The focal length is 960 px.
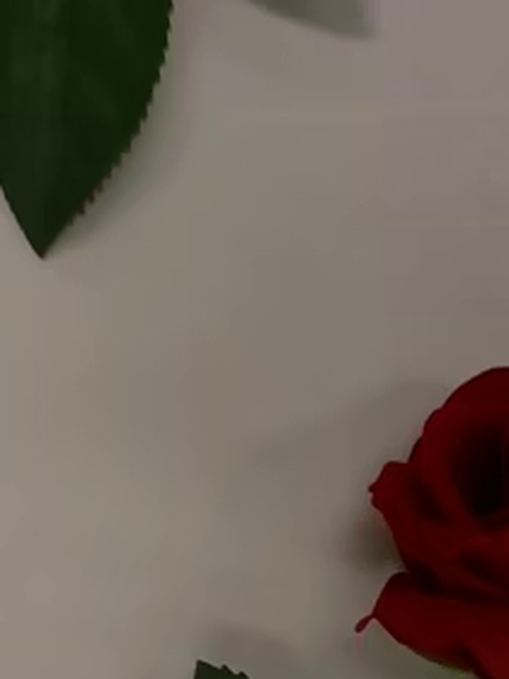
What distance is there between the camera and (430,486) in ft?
0.600

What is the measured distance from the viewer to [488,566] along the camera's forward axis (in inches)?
6.77

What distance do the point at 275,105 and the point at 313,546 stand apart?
9.7cm

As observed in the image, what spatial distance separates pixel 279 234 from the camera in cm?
21.4

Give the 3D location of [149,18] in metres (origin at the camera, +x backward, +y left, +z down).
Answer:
(-0.192, 0.021, -0.061)

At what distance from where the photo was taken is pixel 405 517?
18.2 cm

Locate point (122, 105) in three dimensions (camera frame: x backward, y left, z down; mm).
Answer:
(-194, 26, -45)

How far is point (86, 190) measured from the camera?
197 mm

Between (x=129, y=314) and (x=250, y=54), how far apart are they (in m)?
0.060

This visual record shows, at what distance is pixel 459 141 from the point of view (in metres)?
0.224

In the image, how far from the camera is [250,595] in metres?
0.211

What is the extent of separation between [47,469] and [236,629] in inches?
2.22

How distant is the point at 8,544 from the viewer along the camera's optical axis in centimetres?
19.8

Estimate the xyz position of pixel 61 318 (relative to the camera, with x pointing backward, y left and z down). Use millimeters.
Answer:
(-202, 41, -4)

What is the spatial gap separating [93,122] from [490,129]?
0.090 metres

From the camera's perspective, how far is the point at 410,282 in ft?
0.724

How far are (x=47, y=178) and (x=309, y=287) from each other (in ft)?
0.199
